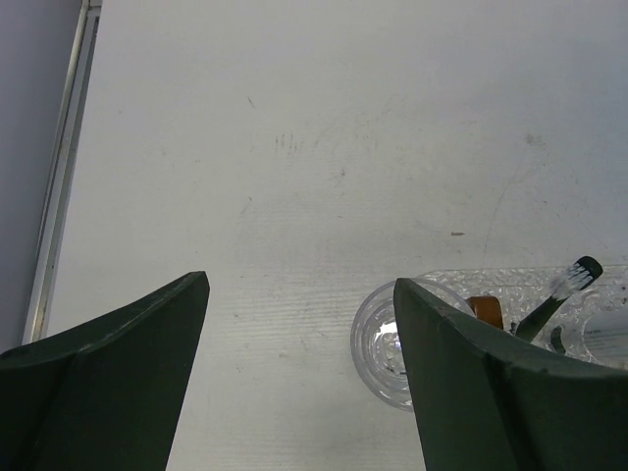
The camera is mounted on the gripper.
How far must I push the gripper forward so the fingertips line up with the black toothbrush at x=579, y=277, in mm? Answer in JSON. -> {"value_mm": 7}
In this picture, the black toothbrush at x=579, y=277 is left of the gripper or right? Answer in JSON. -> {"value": "right"}
